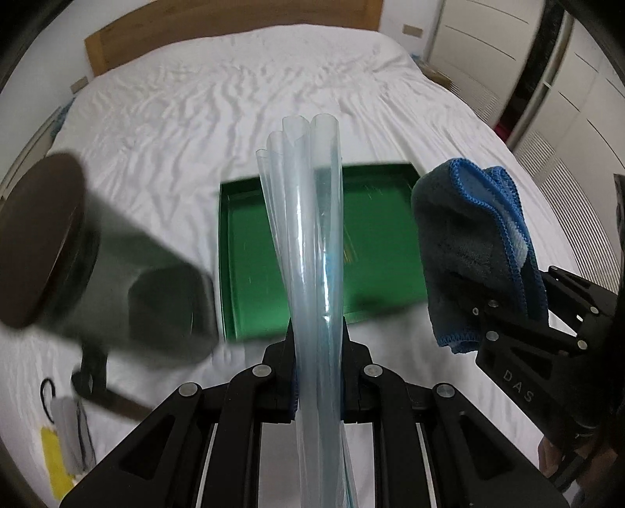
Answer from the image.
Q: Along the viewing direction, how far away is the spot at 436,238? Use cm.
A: Close to 13.7 centimetres.
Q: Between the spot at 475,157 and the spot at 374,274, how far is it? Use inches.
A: Just about 15.6 inches.
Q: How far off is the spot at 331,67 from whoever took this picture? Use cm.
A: Maybe 60.0 centimetres.
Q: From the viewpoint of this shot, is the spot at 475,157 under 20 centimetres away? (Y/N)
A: N.
